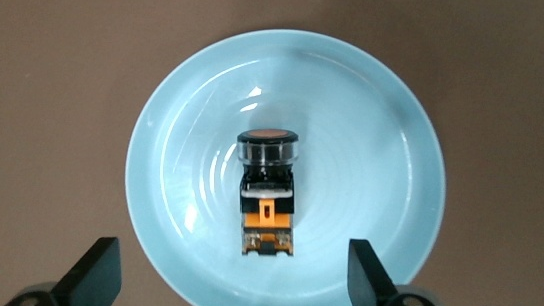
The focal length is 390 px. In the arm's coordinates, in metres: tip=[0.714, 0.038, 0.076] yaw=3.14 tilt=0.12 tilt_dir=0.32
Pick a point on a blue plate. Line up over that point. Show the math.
Blue plate: at (368, 167)
Spot straight below the gripper: (250, 217)
Gap right in the picture ≈ 0.067 m
Gap up in the picture ≈ 0.021 m
Picture right, in the arm's axes = (cos(yaw), sin(yaw)) = (cos(3.14), sin(3.14)) = (-1.000, 0.002)
Picture up, in the arm's axes = (-sin(yaw), cos(yaw)) = (-0.002, -1.000)
Move = gap right * picture right + gap up * picture up = 0.067 * (-1.000, 0.002) + 0.021 * (-0.002, -1.000) = (-0.067, -0.021) m
Target = tip + move = (0.714, 0.038) + (-0.067, -0.021) = (0.647, 0.017) m
Distance to move = sqrt((-0.067)^2 + (-0.021)^2) = 0.070 m
Lined up before moving (within 0.02 m)? 0.070 >= 0.02, so no
